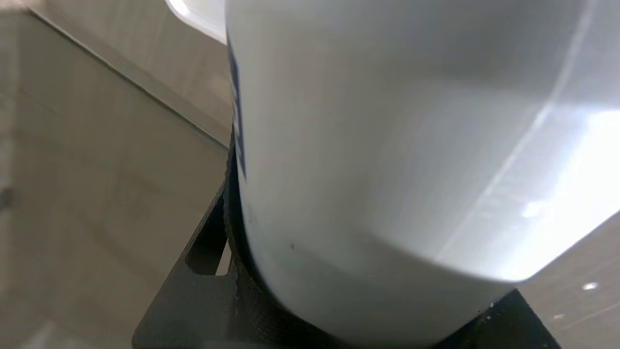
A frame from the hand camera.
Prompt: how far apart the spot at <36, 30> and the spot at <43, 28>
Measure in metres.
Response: ~0.013 m

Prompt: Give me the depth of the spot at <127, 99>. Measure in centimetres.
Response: It's 56.8 cm away.

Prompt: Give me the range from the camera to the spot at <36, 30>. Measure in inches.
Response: Somewhere near 21.5 in.

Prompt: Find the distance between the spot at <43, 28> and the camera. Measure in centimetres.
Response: Looks like 54.2 cm.

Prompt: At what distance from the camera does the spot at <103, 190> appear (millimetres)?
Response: Estimated at 654 mm.

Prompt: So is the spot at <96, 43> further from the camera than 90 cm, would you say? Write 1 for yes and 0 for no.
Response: 0

